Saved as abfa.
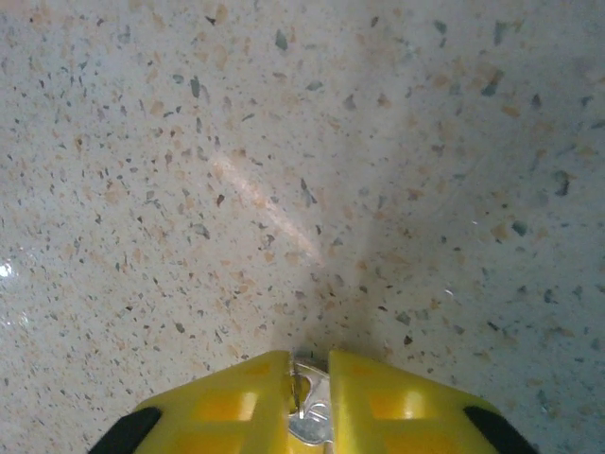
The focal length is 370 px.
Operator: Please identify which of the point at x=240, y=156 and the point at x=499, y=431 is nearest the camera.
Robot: The point at x=499, y=431
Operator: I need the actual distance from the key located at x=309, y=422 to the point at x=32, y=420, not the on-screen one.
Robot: 0.165 metres
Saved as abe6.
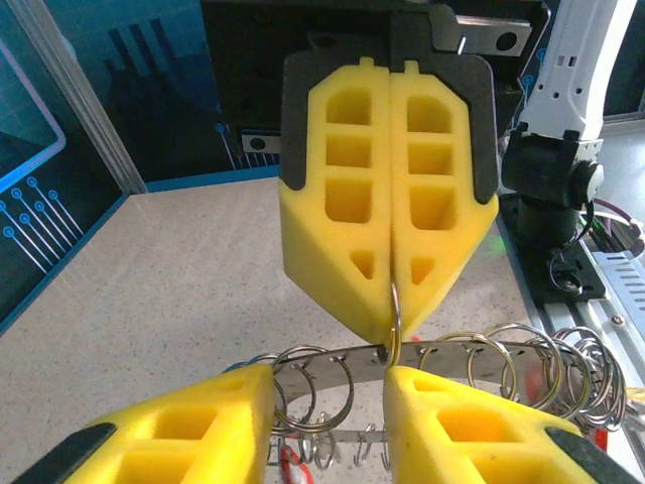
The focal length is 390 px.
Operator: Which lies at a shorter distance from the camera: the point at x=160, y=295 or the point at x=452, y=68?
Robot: The point at x=452, y=68
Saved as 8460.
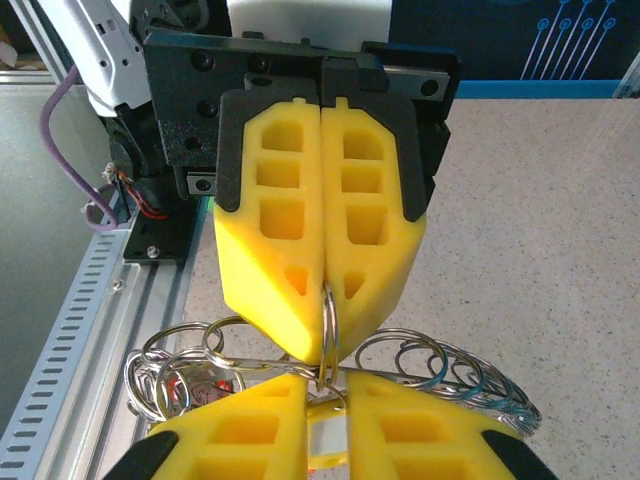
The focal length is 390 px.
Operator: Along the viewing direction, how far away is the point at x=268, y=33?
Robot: 0.141 metres
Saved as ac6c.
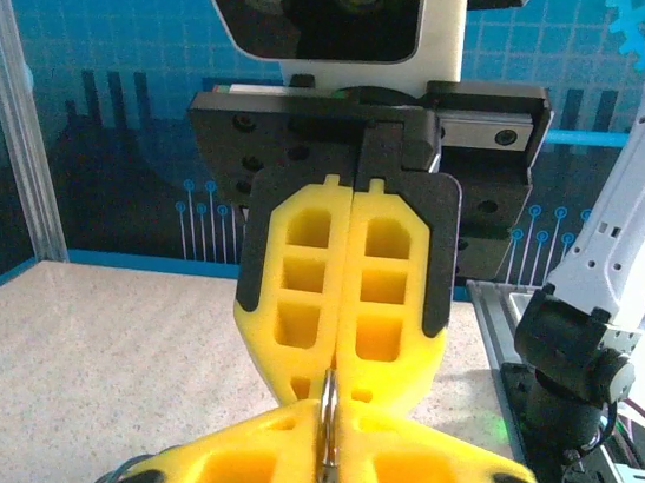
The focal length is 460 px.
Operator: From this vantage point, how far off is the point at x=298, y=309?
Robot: 0.107 metres
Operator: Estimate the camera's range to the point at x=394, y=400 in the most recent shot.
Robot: 0.099 metres
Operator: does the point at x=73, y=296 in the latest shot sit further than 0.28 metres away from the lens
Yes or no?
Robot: Yes
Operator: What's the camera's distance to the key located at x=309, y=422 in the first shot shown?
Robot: 0.106 metres
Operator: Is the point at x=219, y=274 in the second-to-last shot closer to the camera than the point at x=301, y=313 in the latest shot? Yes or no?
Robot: No
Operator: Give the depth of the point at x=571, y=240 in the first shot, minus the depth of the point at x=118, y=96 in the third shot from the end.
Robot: -0.705 metres
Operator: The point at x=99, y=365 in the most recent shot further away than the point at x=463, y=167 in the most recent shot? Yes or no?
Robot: Yes
